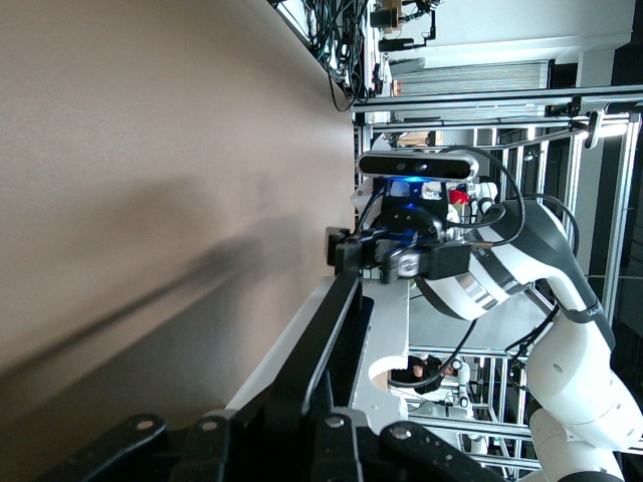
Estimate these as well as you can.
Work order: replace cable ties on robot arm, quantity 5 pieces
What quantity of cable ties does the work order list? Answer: The work order lists 5 pieces.
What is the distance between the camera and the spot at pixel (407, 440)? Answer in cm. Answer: 10.6
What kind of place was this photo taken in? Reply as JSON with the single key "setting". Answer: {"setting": "indoor robotics lab or workshop"}
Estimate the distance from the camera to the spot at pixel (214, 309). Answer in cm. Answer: 41.1
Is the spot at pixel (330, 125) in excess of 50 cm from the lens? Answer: yes
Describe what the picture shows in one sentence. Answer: A white and grey robot arm with a camera and cables attached reaches beside a plain, brownish surface, with metal framing and more equipment behind it, all seen sideways.
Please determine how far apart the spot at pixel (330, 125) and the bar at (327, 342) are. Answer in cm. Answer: 91.4
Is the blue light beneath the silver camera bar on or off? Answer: The blue light is on.
